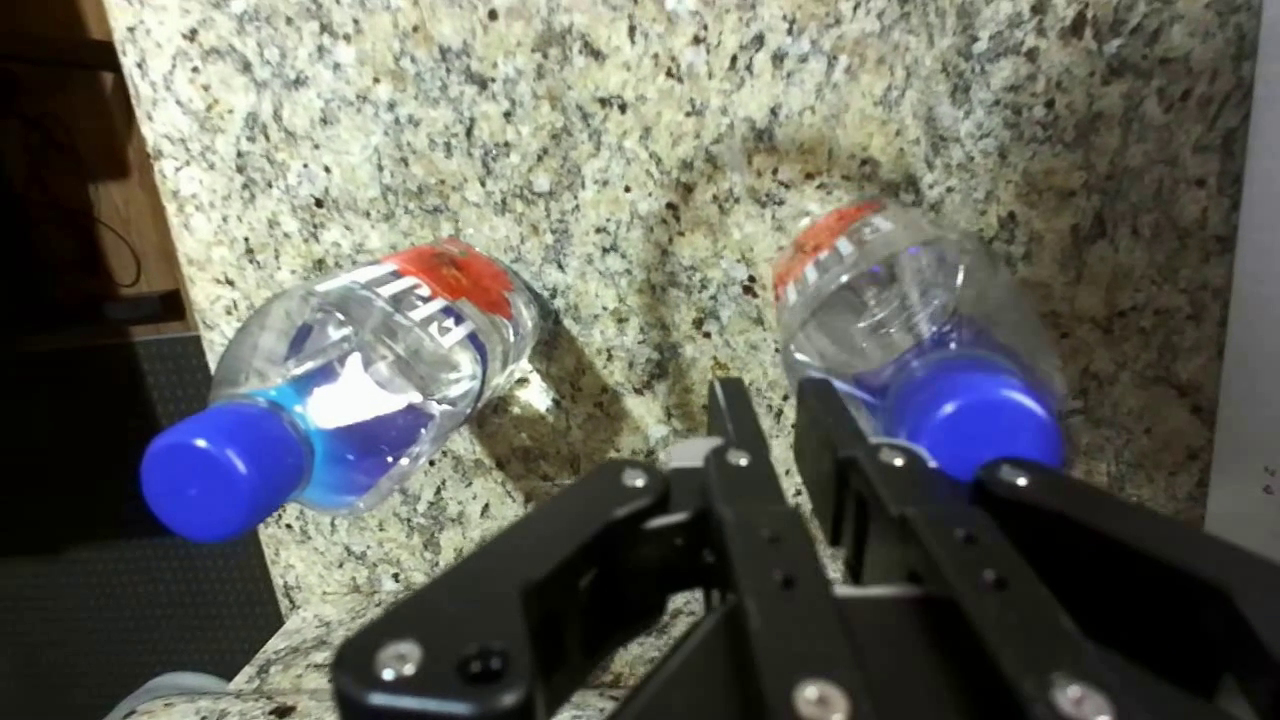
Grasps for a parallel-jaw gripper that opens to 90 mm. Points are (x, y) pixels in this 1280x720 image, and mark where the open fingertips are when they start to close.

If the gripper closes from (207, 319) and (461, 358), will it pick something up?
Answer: No

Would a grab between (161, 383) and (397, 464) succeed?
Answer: Yes

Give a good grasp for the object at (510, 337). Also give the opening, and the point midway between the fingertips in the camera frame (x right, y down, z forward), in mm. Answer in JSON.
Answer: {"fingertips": [[191, 325], [356, 541]], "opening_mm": 70, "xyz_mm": [-97, 20, 194]}

